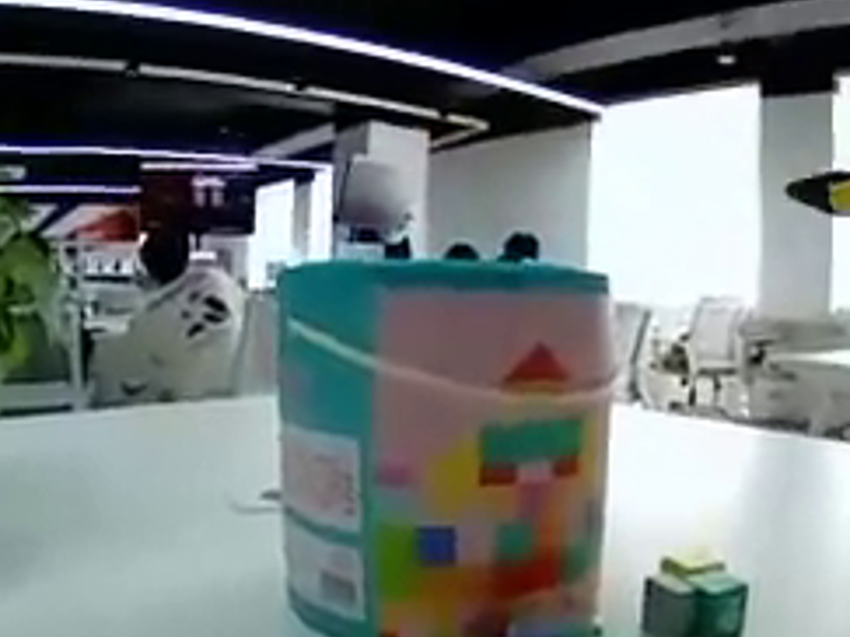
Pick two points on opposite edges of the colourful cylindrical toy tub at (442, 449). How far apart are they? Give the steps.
Actual size ~ 17.3 cm
Opposite edges: (281, 458), (606, 458)
Apparent size = 606 - 281 = 325 px
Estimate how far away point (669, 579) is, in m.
0.417
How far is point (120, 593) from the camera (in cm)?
40.7
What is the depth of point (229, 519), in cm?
57.1
